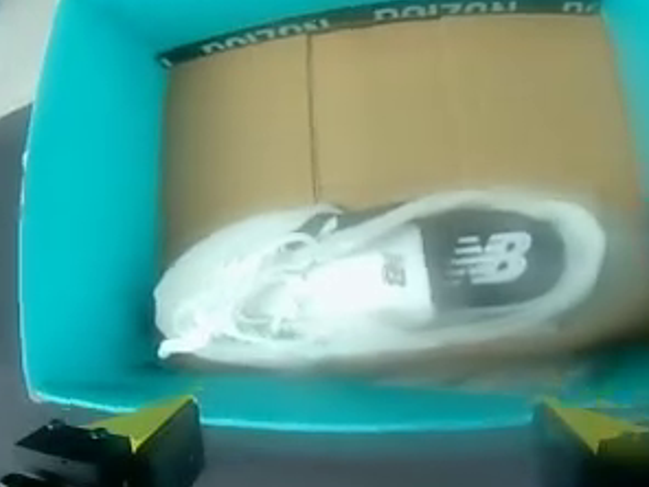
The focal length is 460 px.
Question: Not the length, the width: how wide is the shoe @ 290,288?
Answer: 7.5 centimetres.

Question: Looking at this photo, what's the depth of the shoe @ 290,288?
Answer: 24.8 centimetres.

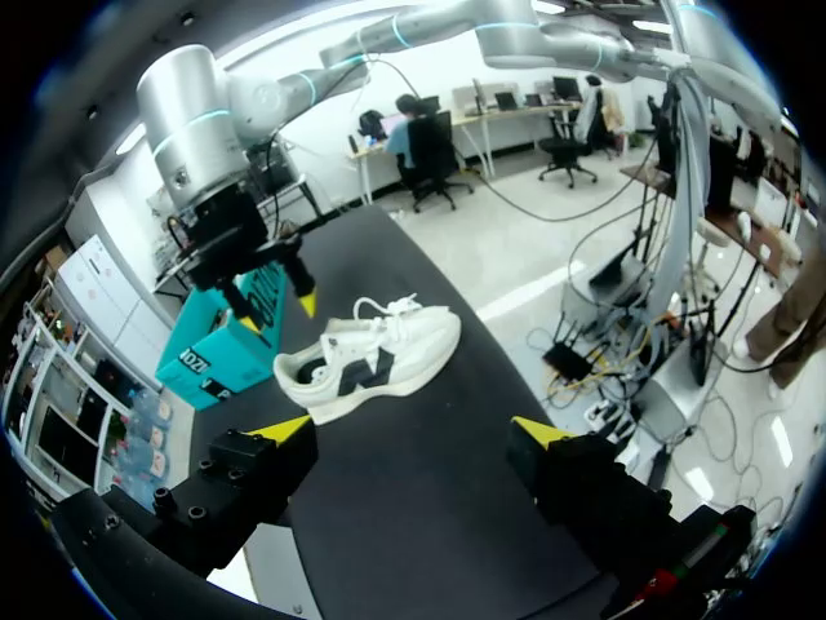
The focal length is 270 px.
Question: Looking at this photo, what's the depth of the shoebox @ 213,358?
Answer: 42.4 centimetres.

